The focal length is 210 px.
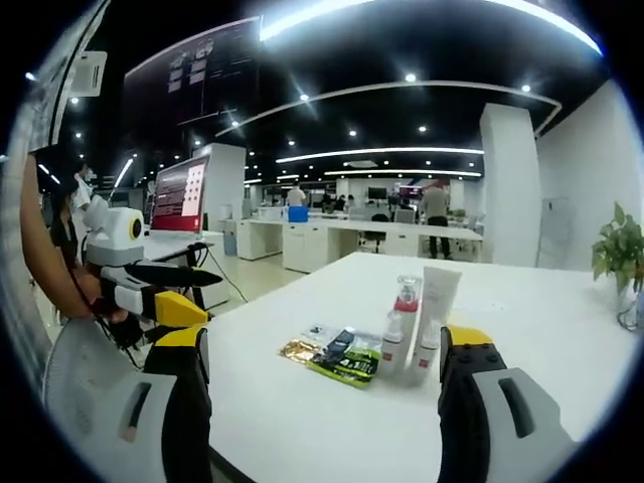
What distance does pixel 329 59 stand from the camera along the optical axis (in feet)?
6.425

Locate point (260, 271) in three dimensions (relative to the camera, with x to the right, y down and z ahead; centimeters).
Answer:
(-96.7, 49.9, 309.0)

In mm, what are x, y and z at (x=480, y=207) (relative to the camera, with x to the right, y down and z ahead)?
(4449, -866, 4823)

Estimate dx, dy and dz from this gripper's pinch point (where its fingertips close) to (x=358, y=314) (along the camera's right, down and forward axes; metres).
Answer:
(0.076, 0.139, 0.384)

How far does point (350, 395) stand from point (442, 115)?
425.7 cm

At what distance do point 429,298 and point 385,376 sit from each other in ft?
0.484

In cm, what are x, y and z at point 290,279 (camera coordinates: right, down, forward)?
(-44.9, 54.4, 276.2)

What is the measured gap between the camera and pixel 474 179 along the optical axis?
4.854m

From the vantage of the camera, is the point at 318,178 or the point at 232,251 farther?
the point at 318,178

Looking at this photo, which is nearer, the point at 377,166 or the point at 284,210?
the point at 284,210

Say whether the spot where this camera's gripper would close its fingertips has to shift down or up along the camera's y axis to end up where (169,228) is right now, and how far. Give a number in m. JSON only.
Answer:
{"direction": "up", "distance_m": 0.084}

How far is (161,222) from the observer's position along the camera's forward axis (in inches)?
22.00

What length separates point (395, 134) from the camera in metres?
4.221

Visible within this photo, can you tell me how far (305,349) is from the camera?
37.2 centimetres

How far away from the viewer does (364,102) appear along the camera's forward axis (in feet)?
10.249

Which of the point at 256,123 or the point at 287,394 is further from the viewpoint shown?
the point at 256,123

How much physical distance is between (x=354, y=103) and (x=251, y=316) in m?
3.820

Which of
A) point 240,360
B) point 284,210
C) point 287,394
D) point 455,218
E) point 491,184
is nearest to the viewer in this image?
point 287,394

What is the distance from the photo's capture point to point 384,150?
489.8 centimetres

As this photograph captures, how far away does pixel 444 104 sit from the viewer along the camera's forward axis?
260.1 centimetres

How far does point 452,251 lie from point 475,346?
4.606m

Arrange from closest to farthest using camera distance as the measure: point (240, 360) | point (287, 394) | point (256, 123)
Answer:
1. point (287, 394)
2. point (240, 360)
3. point (256, 123)

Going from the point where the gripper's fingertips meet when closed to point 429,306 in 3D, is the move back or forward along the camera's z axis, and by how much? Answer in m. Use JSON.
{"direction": "forward", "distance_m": 0.148}

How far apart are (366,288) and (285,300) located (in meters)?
0.272

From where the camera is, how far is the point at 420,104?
2829 millimetres

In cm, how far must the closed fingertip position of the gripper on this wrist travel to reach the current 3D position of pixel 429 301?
21.1

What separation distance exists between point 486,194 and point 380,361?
10.706 ft
